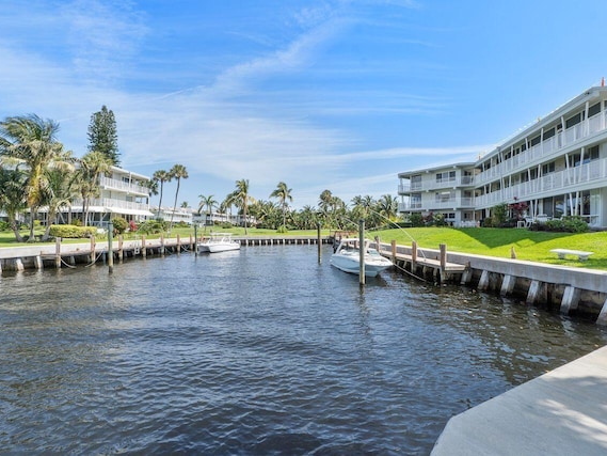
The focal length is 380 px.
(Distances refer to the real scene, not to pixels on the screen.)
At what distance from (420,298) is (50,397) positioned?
1554cm

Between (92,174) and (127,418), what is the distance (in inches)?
1951

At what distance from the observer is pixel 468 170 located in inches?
2159

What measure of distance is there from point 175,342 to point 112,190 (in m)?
52.8

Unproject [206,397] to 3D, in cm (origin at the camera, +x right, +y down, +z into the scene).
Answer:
(-209, 366, 816)

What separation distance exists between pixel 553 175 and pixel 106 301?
3122 centimetres

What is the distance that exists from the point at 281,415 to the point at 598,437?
5005 mm

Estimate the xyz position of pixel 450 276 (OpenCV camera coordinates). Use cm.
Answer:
(859, 281, 2227)

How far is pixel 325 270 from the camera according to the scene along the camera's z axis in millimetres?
30862

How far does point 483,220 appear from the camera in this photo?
4151 centimetres

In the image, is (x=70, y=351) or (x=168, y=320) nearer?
(x=70, y=351)

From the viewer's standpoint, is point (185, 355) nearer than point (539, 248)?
Yes

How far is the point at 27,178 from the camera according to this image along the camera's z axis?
37.0 m

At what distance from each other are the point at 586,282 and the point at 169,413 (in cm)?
1419

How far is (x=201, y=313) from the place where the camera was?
16081 mm

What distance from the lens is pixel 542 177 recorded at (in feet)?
101

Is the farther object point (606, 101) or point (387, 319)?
point (606, 101)

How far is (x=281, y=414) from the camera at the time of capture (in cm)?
742

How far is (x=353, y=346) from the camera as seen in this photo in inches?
455

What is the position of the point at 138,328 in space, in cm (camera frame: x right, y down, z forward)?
(-592, 359, 1353)

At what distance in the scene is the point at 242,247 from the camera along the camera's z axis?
62.0 metres

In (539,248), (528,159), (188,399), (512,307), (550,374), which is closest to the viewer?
(550,374)

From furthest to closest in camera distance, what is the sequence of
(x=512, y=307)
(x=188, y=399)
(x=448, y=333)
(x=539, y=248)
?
1. (x=539, y=248)
2. (x=512, y=307)
3. (x=448, y=333)
4. (x=188, y=399)
